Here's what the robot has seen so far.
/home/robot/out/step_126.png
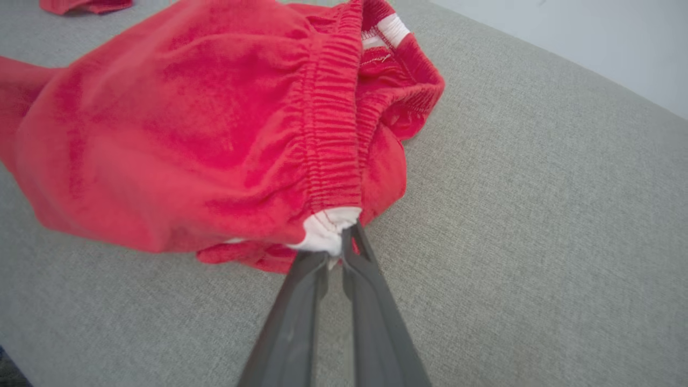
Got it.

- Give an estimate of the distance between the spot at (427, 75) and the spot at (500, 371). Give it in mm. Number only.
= 157
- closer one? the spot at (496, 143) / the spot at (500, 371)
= spot at (500, 371)
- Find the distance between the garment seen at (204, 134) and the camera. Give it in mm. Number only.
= 100
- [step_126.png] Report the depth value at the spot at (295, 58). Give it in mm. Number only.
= 99
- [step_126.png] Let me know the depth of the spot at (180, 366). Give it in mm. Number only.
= 117
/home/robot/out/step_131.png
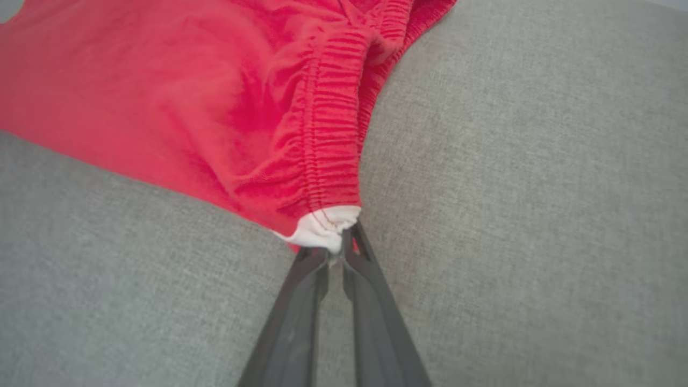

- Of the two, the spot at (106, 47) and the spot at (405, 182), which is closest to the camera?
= spot at (405, 182)
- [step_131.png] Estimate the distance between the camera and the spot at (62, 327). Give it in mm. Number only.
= 108
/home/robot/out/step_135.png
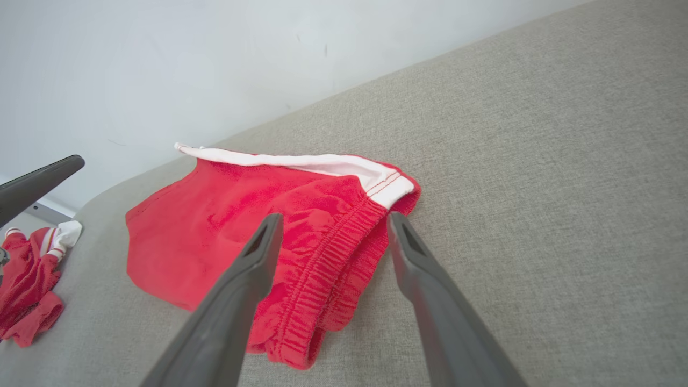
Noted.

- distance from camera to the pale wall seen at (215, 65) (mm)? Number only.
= 446
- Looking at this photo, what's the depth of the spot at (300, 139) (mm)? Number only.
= 287
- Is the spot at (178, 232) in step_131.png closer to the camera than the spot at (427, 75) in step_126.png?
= yes
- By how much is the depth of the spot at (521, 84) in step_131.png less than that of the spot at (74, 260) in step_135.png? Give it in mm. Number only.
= 221
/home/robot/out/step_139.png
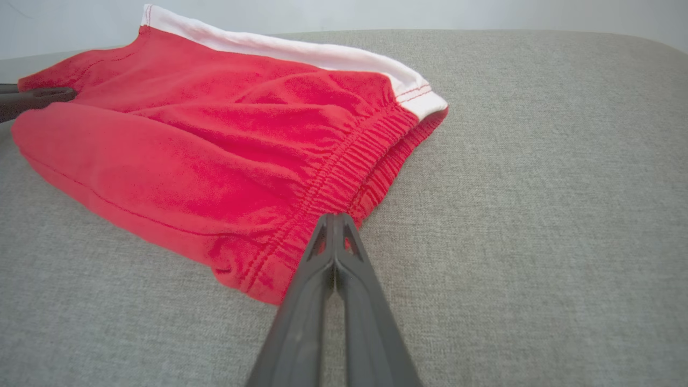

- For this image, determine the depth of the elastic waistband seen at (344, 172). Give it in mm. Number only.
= 119
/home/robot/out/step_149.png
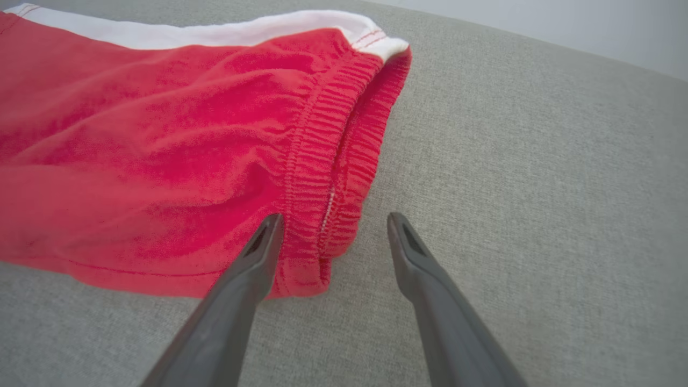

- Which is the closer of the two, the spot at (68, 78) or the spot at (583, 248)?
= spot at (583, 248)
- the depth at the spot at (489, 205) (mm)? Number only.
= 137
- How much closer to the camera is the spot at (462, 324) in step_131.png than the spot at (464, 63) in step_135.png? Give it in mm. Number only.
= 153
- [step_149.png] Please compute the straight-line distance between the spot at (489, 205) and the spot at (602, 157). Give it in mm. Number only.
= 95
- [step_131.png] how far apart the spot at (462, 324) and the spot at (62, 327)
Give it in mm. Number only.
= 168
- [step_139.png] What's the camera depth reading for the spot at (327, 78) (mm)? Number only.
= 155
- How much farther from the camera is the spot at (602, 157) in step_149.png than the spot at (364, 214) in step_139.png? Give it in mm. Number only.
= 36
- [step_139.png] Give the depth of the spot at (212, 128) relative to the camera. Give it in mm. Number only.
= 141
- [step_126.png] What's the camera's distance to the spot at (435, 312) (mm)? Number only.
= 126
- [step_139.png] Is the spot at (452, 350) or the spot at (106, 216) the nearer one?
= spot at (452, 350)
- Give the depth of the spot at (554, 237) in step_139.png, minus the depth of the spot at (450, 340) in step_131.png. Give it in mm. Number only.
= 21
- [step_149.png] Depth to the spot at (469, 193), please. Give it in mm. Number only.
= 140
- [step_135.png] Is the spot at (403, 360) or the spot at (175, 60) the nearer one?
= spot at (403, 360)
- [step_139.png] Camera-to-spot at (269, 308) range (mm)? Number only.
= 108
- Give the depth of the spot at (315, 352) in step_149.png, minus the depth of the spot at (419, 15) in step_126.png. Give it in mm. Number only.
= -151
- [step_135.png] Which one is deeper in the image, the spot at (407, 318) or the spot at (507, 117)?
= spot at (507, 117)
